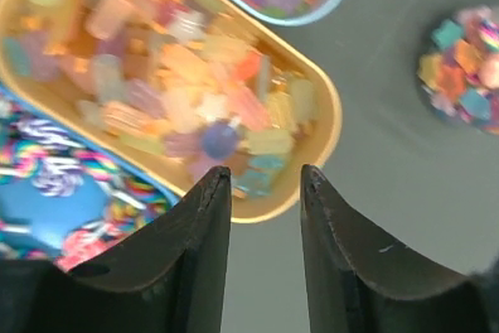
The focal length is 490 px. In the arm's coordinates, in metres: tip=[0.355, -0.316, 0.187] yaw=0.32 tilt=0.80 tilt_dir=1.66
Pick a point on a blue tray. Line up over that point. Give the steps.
Blue tray: pixel (51, 216)
Going straight down, the gripper lands at: (208, 122)
Offset right in the image: about -0.094 m
Offset up in the image: about -0.053 m
Image right, in the arm's axes = (cos(yaw), sin(yaw)) = (cos(0.32), sin(0.32)) = (0.949, 0.315)
Image up, in the arm's axes = (-sin(yaw), cos(yaw)) = (-0.315, 0.949)
Move = offset right * image right + offset up * image up = -0.094 * (0.949, 0.315) + (-0.053) * (-0.315, 0.949) = (-0.073, -0.080) m
Target = tip + move = (0.355, -0.316) + (-0.073, -0.080) = (0.282, -0.396) m
Distance to move = sqrt((-0.073)^2 + (-0.080)^2) = 0.108 m
Lined up to begin with (within 0.02 m)? 0.108 >= 0.02, so no
